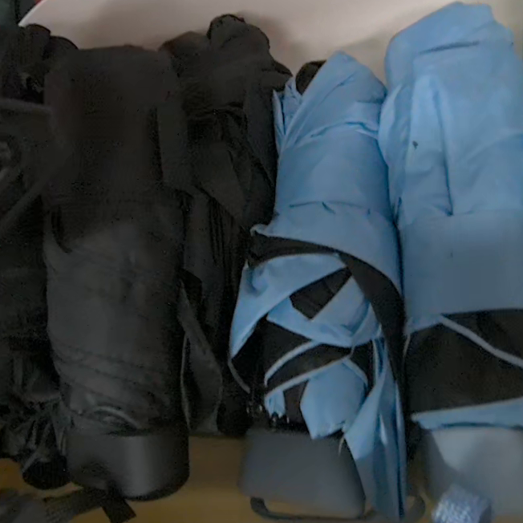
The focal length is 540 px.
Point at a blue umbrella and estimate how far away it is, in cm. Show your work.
Location: (458, 115)
Edges: (445, 7), (501, 514)
Apparent size = √((501 - 445)² + (514 - 7)²) = 510 px
True size ≈ 16.4 cm
Distance from the camera = focal length × true size / apparent size = 540 × 16.4 / 510 = 17.4 cm
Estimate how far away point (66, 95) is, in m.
0.208
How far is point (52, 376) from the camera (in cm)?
20.6
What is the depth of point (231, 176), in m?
0.224
